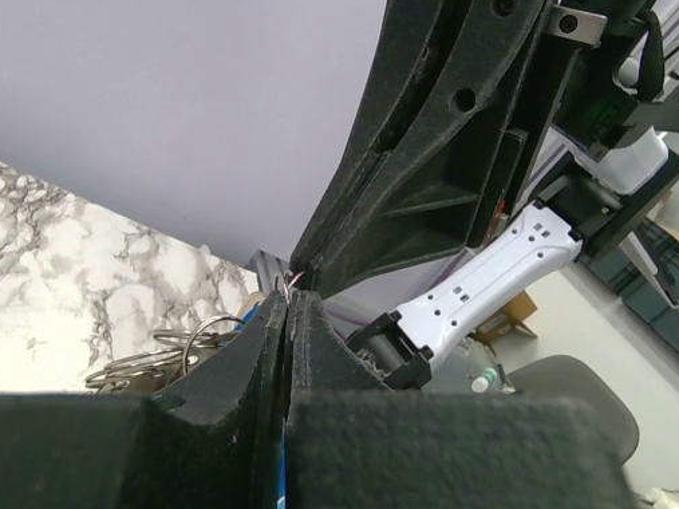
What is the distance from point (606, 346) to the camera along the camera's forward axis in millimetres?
2421

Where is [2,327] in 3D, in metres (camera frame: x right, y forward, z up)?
(-0.271, 0.409, -0.059)

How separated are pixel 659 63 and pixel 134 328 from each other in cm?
47.0

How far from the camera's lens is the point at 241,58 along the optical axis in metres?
0.61

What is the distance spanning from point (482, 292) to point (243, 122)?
36.1cm

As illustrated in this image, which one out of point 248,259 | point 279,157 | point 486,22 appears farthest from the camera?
point 248,259

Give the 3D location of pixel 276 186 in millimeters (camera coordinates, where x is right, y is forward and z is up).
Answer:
(-88, 728, 95)

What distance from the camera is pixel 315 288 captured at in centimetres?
16.3

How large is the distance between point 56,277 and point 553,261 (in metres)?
0.49

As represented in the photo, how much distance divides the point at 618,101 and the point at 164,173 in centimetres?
53.6

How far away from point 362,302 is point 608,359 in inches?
76.49

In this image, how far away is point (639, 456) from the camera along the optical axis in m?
2.16

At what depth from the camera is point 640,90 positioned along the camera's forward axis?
30.8 cm

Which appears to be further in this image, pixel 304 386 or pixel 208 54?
pixel 208 54

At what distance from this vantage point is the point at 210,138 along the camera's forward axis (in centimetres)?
66.1

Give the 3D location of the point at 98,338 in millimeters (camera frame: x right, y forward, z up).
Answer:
(-219, 467, -76)

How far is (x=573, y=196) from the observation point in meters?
0.53

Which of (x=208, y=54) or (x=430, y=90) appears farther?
(x=208, y=54)

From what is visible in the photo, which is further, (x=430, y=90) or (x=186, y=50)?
(x=186, y=50)

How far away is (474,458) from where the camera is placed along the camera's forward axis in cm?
3.2

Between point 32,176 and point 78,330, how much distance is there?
270 mm

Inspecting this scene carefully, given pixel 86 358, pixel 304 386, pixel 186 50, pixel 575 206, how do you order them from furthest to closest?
pixel 186 50
pixel 575 206
pixel 86 358
pixel 304 386

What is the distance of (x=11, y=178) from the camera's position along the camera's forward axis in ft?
1.82
